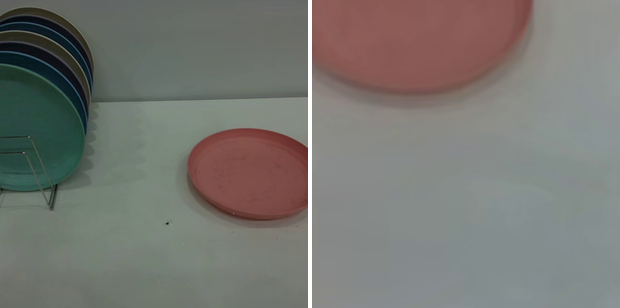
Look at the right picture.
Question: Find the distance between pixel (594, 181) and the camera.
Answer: 19.4 in

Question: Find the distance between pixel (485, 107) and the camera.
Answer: 20.9 in

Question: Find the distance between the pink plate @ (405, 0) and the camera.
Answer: 23.1 in

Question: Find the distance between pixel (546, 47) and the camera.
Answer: 22.2 in

